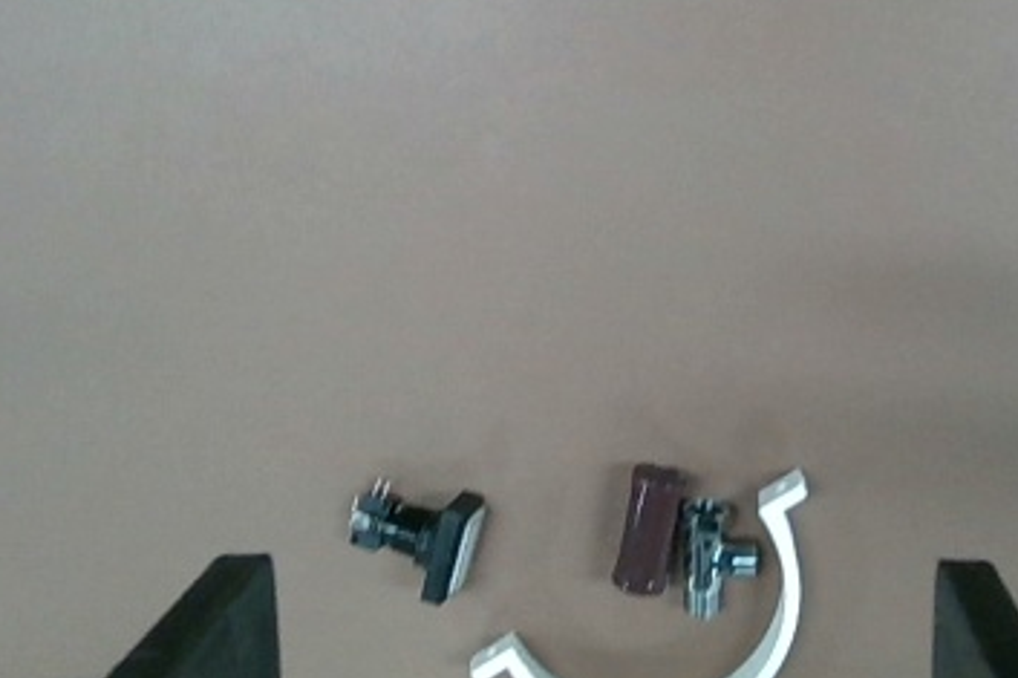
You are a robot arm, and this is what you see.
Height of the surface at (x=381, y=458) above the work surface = 0.0cm
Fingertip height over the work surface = 41.3cm
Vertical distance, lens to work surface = 57.1cm
